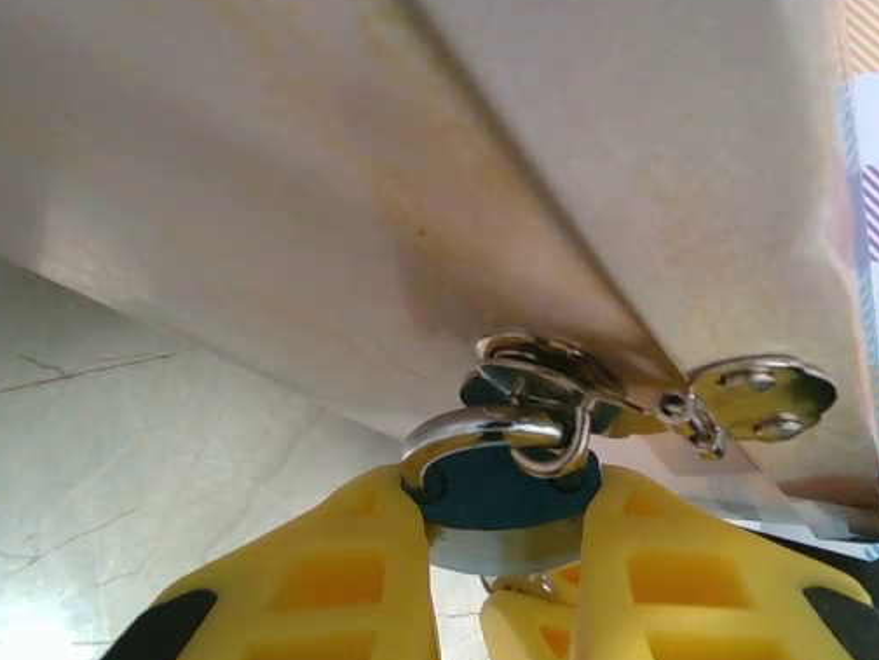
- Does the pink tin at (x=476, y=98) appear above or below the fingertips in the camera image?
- above
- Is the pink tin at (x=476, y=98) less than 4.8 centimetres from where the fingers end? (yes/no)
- no
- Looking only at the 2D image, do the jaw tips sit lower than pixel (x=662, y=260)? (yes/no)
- yes
